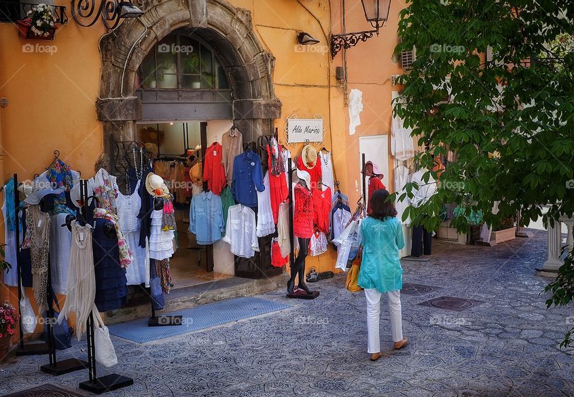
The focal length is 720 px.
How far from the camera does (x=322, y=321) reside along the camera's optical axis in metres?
9.50

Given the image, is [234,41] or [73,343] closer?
[73,343]

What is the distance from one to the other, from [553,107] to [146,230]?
5.67 metres

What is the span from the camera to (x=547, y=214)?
5.10m

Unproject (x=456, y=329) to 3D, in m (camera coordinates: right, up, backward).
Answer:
(2.14, -1.65, -8.97)

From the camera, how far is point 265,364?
25.4 ft

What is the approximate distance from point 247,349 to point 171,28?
444 cm

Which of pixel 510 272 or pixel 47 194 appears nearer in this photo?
pixel 47 194

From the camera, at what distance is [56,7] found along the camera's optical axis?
8406 mm

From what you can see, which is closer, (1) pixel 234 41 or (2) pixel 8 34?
(2) pixel 8 34

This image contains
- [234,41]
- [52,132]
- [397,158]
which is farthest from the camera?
[397,158]

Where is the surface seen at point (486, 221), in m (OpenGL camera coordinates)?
(1.42, -0.17, -5.09)

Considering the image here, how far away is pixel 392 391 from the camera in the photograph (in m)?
6.88

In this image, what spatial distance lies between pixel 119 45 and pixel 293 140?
140 inches

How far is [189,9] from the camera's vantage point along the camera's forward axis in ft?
32.6

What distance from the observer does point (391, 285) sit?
7730 mm

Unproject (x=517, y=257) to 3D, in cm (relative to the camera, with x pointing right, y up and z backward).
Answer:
(447, -115, -1377)

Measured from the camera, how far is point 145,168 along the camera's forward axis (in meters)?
9.39

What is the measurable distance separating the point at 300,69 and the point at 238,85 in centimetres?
129

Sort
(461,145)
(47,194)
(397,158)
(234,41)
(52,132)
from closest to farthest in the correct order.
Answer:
(461,145)
(47,194)
(52,132)
(234,41)
(397,158)

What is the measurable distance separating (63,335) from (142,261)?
1458 millimetres

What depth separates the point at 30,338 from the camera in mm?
8514

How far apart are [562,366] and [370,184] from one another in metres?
5.37
